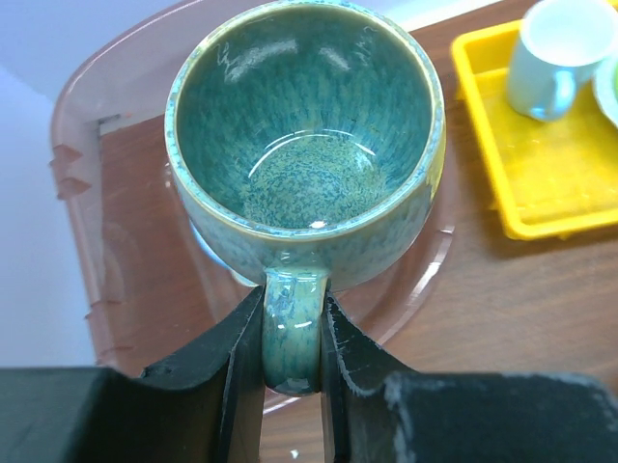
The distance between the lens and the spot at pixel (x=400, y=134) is 6 in.
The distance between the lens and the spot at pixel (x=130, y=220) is 21 in.
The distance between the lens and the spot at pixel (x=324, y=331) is 4 in.
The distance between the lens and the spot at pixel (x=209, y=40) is 5 in.
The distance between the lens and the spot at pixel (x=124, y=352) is 12 in.
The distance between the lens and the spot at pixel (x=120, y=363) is 12 in.
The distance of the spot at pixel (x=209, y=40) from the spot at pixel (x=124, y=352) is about 11 in.
